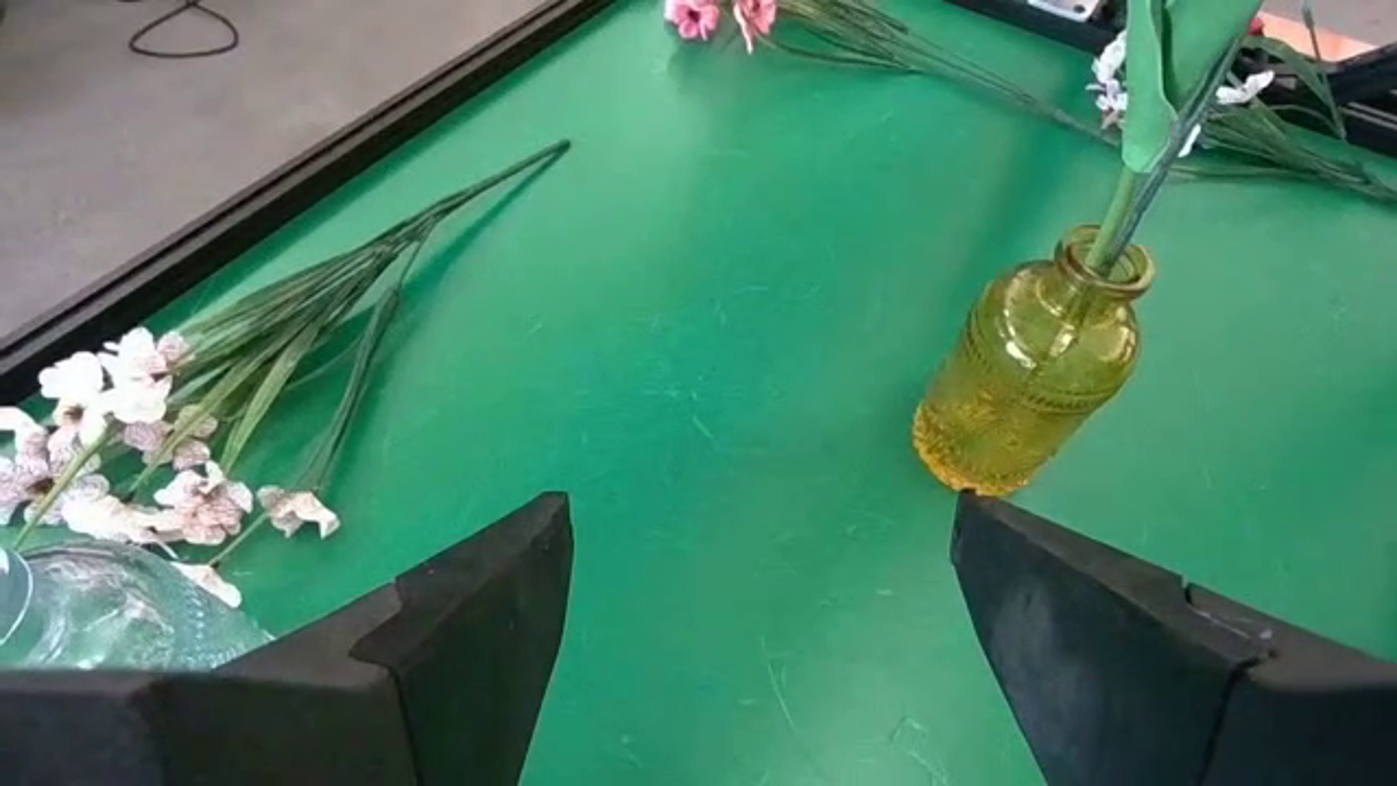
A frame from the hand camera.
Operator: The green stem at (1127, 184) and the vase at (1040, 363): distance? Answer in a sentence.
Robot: A straight line from the green stem at (1127, 184) to the vase at (1040, 363) would be 71 mm long.
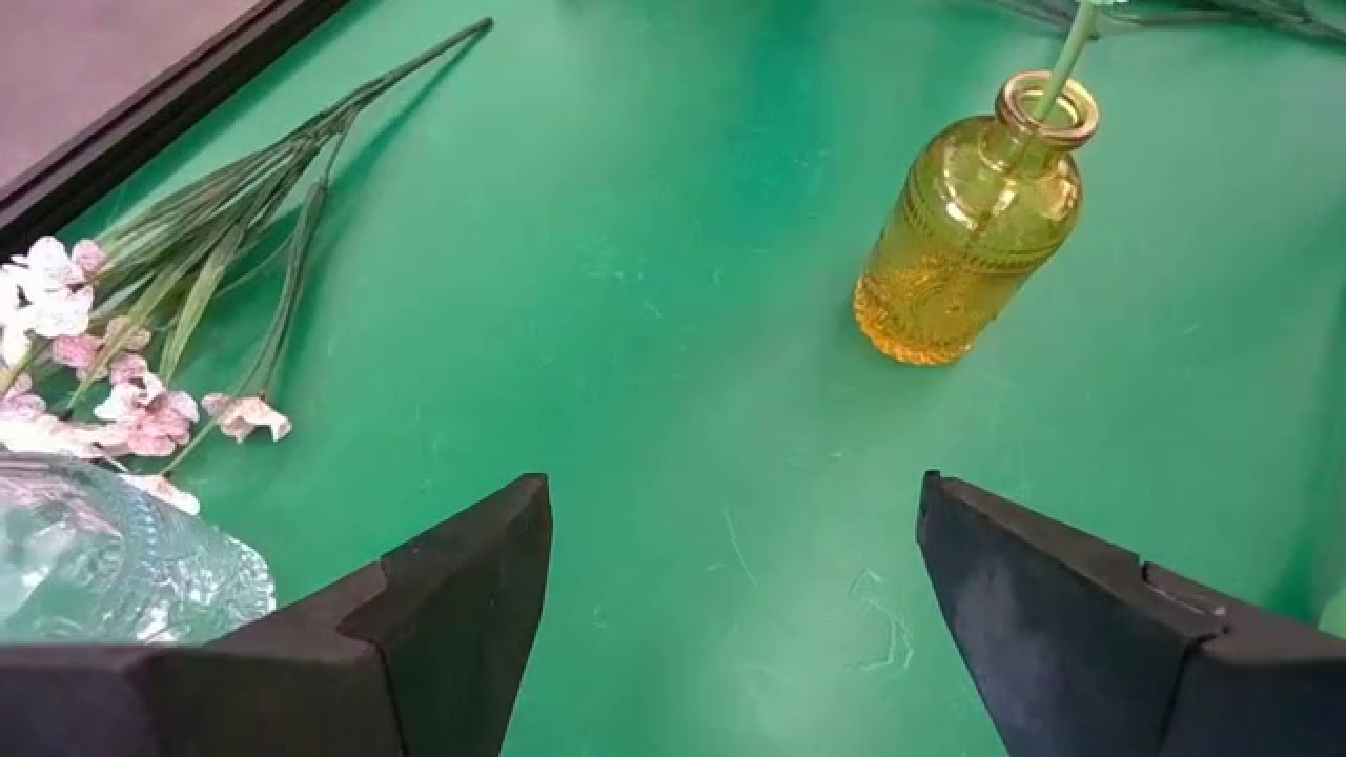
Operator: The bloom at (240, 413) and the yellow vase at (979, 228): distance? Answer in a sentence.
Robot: A straight line from the bloom at (240, 413) to the yellow vase at (979, 228) would be 296 mm long.
